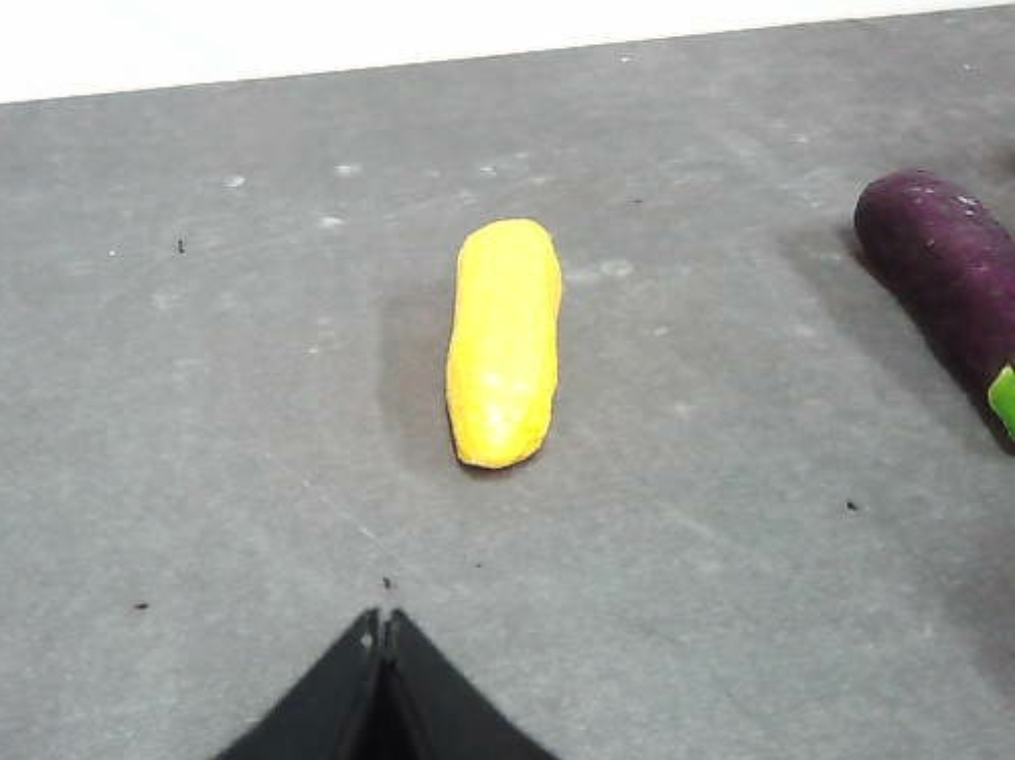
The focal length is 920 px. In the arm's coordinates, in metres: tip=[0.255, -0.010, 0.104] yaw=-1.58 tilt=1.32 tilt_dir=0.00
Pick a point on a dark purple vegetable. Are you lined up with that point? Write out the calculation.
Dark purple vegetable: at (945, 256)
Where the gripper would land if lowered vertically: below the image
Offset right in the image ≈ 0.209 m
Offset up in the image ≈ 0.232 m
Image right, in the arm's axes = (cos(yaw), sin(yaw)) = (cos(-1.58), sin(-1.58)) = (-0.009, -1.000)
Image up, in the arm's axes = (-sin(yaw), cos(yaw)) = (1.000, -0.009)
Move = offset right · image right + offset up · image up = 0.209 · (-0.009, -1.000) + 0.232 · (1.000, -0.009) = (0.230, -0.211) m
Goal = tip + move = (0.255, -0.010) + (0.230, -0.211) = (0.485, -0.221) m
Distance to move = √(0.230² + (-0.211)²) = 0.312 m
Lined up (within 0.02 m)? 0.312 ≥ 0.02, so no
